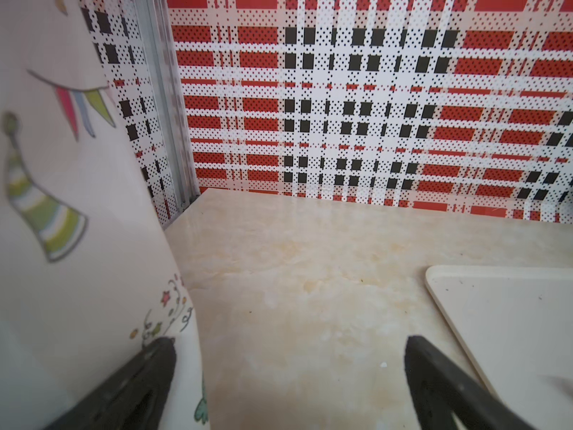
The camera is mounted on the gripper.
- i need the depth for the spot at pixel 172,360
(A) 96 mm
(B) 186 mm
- A
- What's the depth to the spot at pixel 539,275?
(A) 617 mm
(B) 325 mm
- B
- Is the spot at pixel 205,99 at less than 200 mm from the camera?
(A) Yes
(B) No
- B
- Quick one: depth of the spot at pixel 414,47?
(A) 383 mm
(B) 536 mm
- A
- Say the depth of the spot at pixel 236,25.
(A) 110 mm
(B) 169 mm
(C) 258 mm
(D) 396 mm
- D
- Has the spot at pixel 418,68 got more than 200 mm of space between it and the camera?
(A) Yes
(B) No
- A
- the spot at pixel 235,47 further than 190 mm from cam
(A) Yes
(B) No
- A
